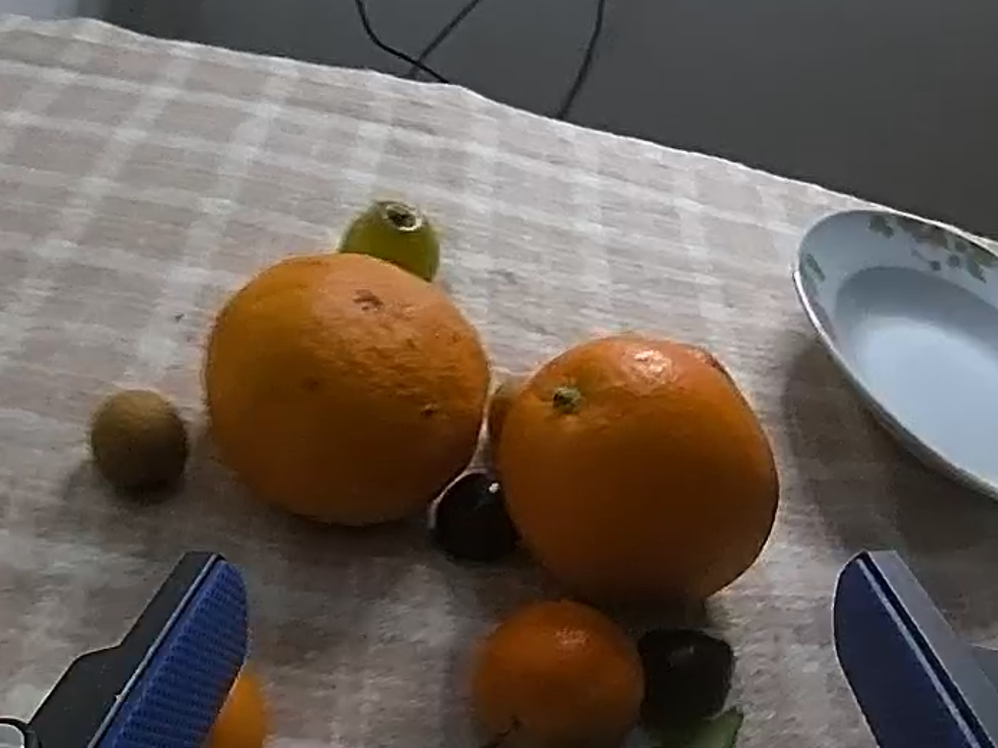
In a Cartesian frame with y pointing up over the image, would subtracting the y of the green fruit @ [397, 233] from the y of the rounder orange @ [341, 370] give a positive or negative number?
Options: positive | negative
negative
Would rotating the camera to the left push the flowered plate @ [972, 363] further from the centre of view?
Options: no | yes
yes
